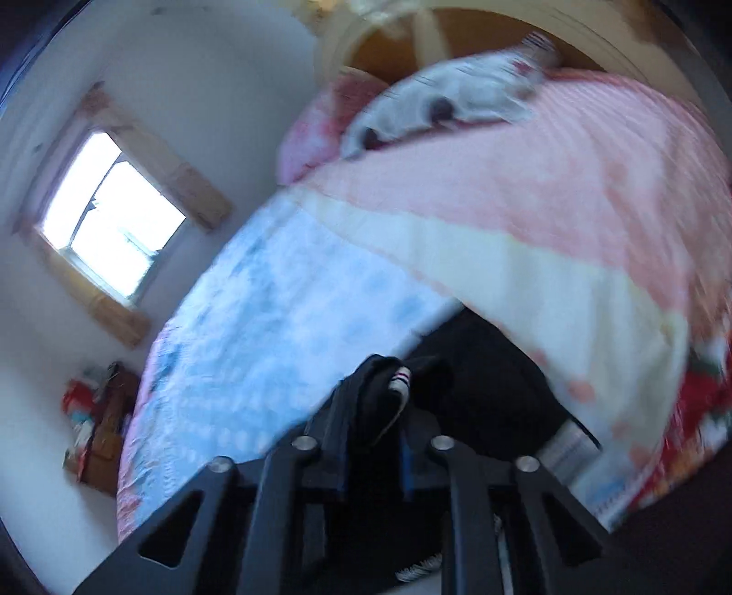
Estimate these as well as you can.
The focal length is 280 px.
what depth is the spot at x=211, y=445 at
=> about 35.7 centimeters
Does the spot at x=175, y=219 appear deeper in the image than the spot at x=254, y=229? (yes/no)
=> yes
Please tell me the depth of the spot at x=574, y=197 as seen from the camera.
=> about 15.5 centimeters
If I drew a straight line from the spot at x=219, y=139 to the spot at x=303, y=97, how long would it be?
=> about 74.3 centimeters
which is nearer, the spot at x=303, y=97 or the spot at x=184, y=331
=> the spot at x=184, y=331
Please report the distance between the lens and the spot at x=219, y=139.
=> about 166.7 centimeters
